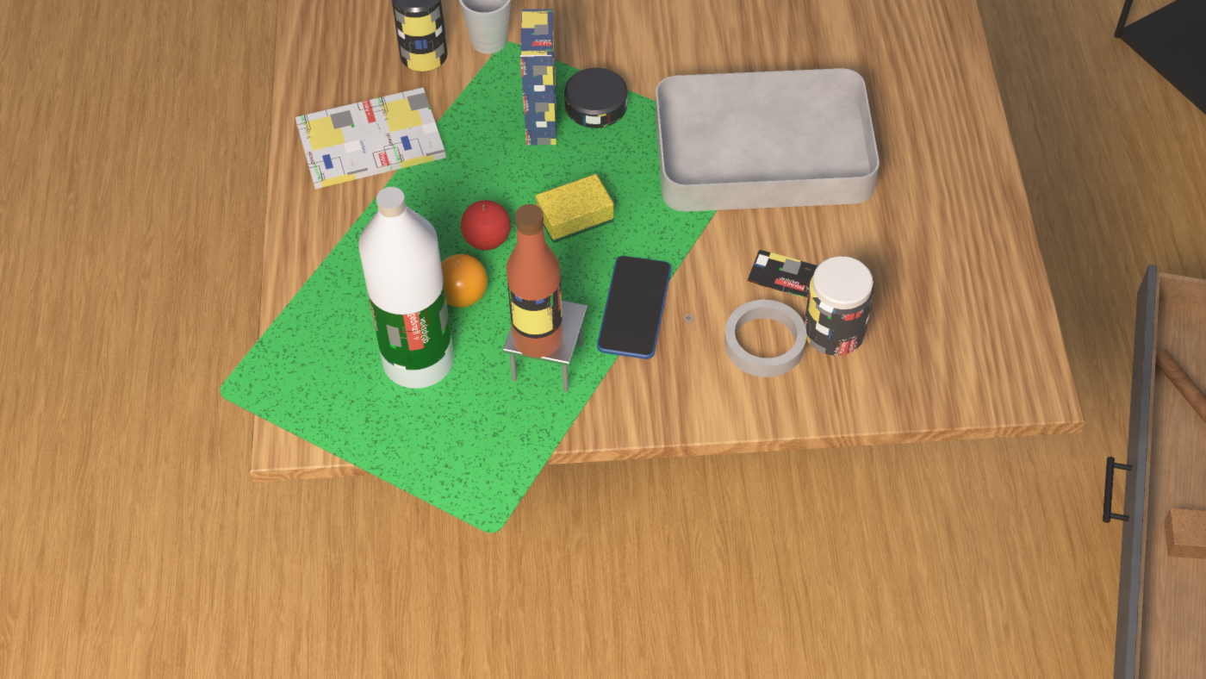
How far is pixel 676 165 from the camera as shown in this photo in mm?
2321

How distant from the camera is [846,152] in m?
2.331

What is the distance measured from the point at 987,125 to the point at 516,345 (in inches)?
29.42

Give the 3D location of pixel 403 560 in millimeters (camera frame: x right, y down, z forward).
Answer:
(-314, 348, 2767)

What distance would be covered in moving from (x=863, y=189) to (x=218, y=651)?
121.4 centimetres

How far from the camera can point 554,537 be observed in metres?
2.788

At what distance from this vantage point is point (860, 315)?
6.851ft

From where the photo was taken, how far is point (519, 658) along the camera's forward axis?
2671mm

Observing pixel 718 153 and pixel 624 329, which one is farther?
pixel 718 153

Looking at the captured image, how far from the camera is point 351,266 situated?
2.236 metres

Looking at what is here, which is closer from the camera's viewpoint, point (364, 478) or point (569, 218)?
point (569, 218)

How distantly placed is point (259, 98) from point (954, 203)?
1.541 meters

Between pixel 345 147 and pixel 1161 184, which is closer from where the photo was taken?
pixel 345 147

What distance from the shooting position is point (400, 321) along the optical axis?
6.611ft

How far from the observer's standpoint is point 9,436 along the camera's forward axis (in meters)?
2.904

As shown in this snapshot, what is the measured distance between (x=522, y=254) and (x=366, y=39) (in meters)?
0.674

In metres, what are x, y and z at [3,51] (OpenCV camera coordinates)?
(-1.161, -0.557, 3.400)

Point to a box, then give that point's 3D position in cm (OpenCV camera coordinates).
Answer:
[538, 76], at (-8.2, -33.5, 223.8)

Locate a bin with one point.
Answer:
(765, 140)
